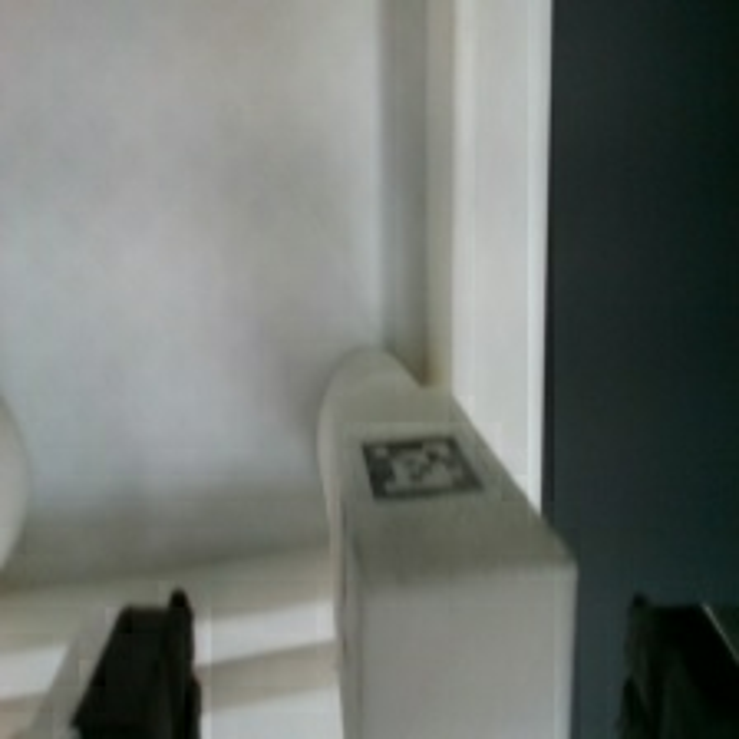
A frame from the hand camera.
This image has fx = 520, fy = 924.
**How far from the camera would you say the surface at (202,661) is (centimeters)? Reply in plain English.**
The camera is 14 cm from the surface at (202,661).

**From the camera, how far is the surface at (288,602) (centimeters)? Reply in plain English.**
14 cm, roughly.

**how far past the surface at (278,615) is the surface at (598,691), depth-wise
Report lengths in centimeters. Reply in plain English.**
Roughly 5 cm farther from the camera.

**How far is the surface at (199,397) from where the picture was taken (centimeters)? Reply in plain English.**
About 16 cm.

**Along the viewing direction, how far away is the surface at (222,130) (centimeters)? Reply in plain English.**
Looks like 15 cm.

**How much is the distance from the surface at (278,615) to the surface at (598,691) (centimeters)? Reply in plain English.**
Around 12 cm, point to point.

